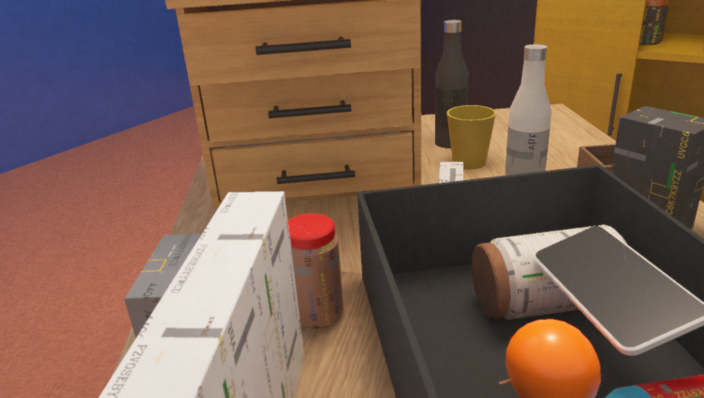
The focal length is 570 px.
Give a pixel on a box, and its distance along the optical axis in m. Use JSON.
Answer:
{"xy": [662, 159], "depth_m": 0.716}

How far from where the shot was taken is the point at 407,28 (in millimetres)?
741

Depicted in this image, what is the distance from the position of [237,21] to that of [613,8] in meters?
1.115

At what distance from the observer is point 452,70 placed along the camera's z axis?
1022 mm

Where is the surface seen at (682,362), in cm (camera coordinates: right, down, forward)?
(32.0, 15.9, 54.8)

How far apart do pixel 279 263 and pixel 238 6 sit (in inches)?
22.19

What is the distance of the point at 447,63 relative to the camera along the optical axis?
1023 millimetres

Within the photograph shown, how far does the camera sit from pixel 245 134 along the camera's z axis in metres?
0.852

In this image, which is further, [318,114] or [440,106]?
[440,106]

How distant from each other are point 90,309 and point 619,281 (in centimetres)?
180.8

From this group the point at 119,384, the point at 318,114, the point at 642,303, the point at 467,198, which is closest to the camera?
the point at 119,384

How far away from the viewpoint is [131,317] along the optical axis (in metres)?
0.575

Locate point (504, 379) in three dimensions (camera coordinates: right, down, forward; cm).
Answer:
(14.6, 17.3, 54.2)

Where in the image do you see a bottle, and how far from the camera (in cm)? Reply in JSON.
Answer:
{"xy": [449, 81], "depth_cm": 102.8}

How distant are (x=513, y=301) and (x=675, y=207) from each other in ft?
0.989

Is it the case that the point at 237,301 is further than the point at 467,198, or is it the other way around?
the point at 467,198

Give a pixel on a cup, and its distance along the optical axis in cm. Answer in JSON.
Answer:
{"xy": [471, 134], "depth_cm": 95.5}

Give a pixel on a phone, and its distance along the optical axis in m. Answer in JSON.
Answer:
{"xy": [620, 290], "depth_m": 0.490}

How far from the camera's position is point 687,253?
544mm

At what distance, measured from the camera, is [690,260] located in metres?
0.541

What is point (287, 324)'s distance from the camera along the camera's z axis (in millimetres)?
510
